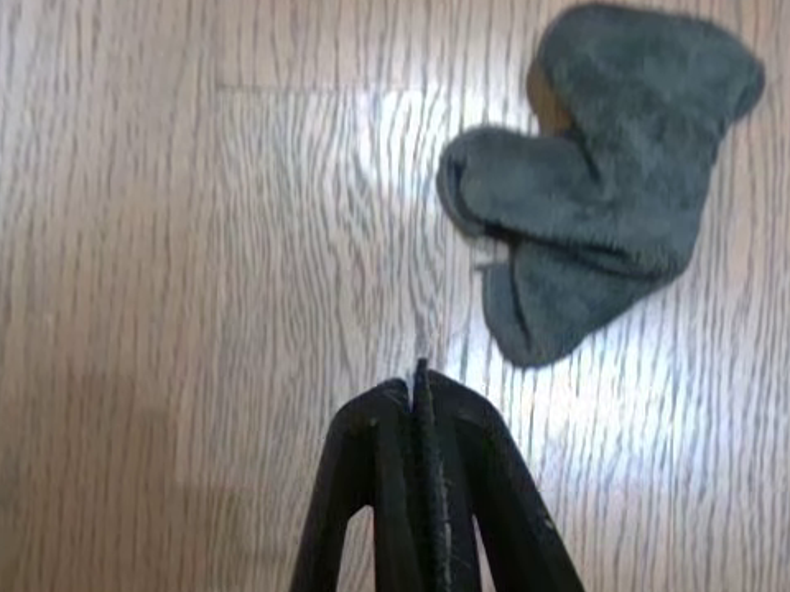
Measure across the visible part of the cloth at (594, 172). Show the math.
Physical size ≈ 19.2 cm
Opposite edges: (482, 307), (717, 25)
Apparent size = √((717 - 482)² + (307 - 25)²) = 367 px
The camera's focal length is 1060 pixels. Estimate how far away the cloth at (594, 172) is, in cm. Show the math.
Distance from the camera = focal length · physical size / apparent size = 1060 · 19.2 / 367 = 55.5 cm
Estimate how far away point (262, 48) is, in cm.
58.0
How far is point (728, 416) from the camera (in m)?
0.58
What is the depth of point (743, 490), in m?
0.58
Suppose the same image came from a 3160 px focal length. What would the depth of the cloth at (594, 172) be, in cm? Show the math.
Distance from the camera = focal length · physical size / apparent size = 3160 · 19.2 / 367 = 165.3 cm
